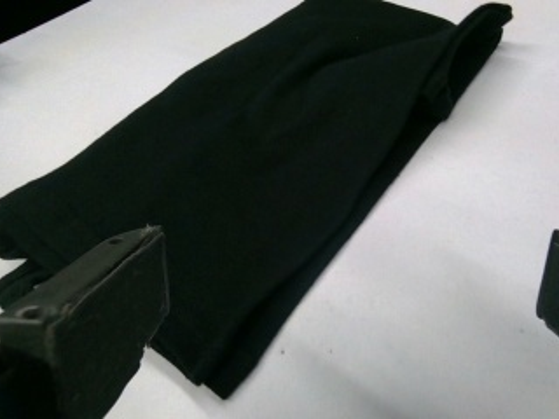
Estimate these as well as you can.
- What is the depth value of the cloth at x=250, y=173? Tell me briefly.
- The cloth at x=250, y=173 has a depth from the camera of 23.1 cm.
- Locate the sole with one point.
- The camera can't see the sole from here.
